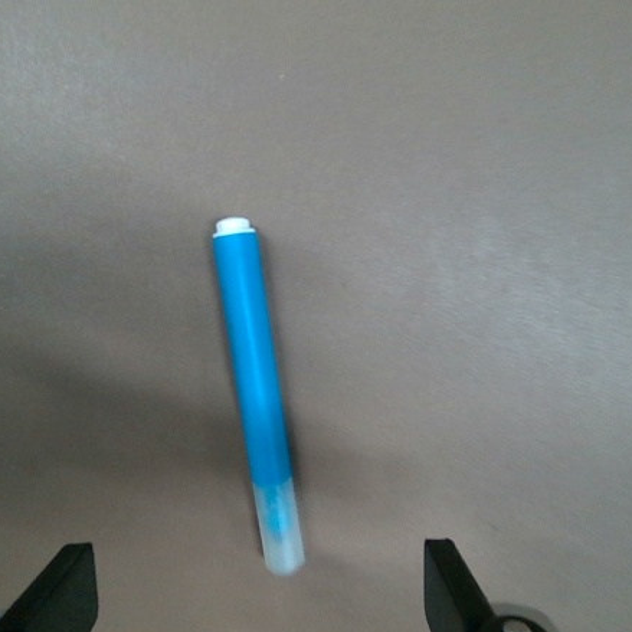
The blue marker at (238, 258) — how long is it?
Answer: 131 millimetres
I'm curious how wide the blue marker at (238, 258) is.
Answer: 14 millimetres
